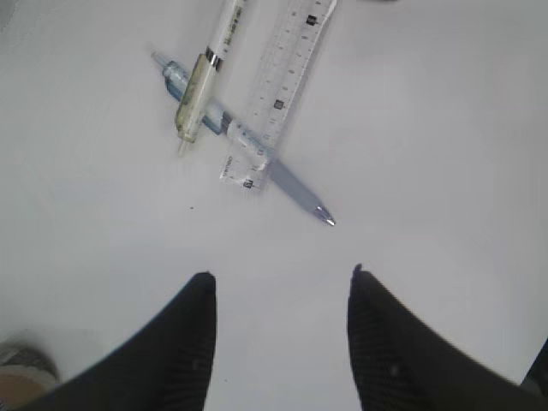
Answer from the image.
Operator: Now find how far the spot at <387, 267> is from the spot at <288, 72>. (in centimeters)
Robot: I get 13.5 centimeters.
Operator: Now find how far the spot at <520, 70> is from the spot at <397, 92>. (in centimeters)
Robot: I get 7.1 centimeters.
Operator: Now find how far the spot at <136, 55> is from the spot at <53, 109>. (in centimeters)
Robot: I get 6.1 centimeters.
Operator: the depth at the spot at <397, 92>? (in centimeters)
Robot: About 25.2 centimeters.
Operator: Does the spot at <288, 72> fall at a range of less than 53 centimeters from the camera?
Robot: yes
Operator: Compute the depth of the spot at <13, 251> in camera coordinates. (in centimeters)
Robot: The depth is 27.1 centimeters.
